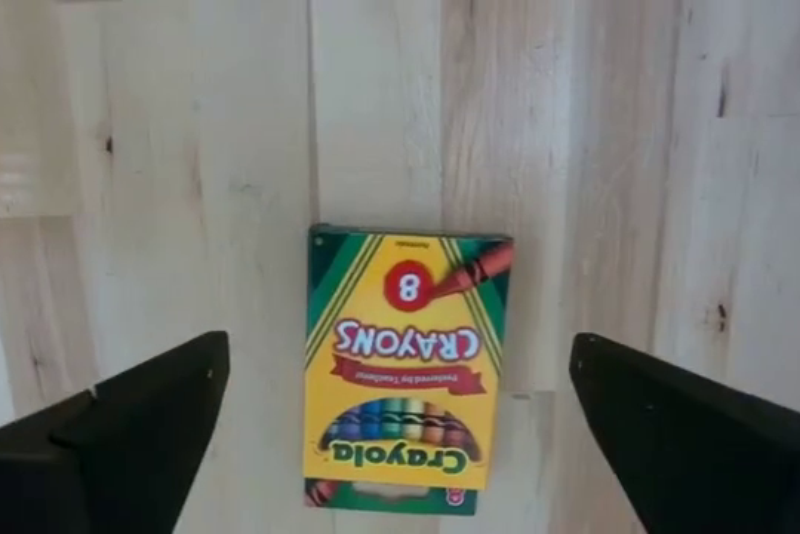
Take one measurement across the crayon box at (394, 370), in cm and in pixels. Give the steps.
Actual span: about 7.0 cm
Opposite edges: (305, 365), (497, 376)
Span in the image = sqrt((497 - 305)^2 + (376 - 365)^2) = 192 px
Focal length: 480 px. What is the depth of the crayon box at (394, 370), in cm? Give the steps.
Depth = focal length * actual span / span in the image = 480 * 7.0 / 192 = 17.5 cm
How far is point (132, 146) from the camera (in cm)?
17.5
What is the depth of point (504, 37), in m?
0.16
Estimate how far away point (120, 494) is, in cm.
6.7
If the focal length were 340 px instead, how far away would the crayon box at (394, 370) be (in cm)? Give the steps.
Depth = focal length * actual span / span in the image = 340 * 7.0 / 192 = 12.4 cm
